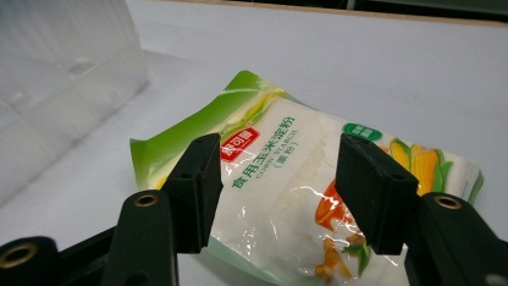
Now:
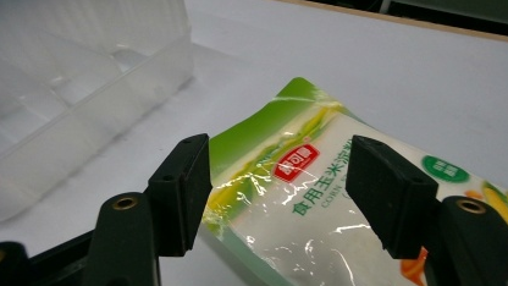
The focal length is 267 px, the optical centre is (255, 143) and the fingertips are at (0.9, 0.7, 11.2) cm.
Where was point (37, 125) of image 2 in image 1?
out of view
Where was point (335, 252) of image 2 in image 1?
[263, 214]
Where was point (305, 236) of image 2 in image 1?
[240, 205]
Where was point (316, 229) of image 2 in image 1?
[250, 197]
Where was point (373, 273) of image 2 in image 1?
[293, 225]
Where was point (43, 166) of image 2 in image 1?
out of view
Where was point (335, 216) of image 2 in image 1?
[266, 184]
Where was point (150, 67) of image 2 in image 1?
[101, 74]
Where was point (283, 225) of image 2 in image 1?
[224, 199]
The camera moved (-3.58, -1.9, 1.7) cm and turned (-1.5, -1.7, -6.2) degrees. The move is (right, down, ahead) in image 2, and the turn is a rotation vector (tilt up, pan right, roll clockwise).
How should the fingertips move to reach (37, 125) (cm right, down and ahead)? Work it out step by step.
In image 1: out of view, so can't triangulate
Depth ≈ 23.8 cm
Right of the camera ≈ -19.8 cm
Down from the camera ≈ -1.7 cm
From the fingertips = (right, down, depth) - fingertips = (-19.8, -1.7, 23.8) - (0.9, 0.7, 11.2) = (-20.7, -2.4, 12.6) cm
Is that point where the fingertips would close? no
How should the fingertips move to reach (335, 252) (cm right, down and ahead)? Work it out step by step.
In image 1: (263, 214)
Lens distortion: small
Corrected for the turn = (263, 214) rotated by (1.5, 1.7, 6.2) degrees = (264, 208)
Parallax in x = 264 - 335 = -71 px
Pixels from centre = 264 - 255 = 9 px
Depth = (focal length · move right - pixels from centre · move ahead) / parallax = (267 · (-3.58) - 9 · 1.7) / (-71) = (-955.86 - 15.3) / (-71) = -971.16 / (-71) = 13.7 cm
Right of the camera = (x - centre x) · depth / focal length = (335 - 255) · 13.7 / 267 = 4.1 cm
Down from the camera = (y - centre y) · depth / focal length = (252 - 143) · 13.7 / 267 = 5.6 cm
From the fingertips = (right, down, depth) - fingertips = (4.1, 5.6, 13.7) - (0.9, 0.7, 11.2) = (3.2, 4.9, 2.5) cm
Is that point where the fingertips would close? no
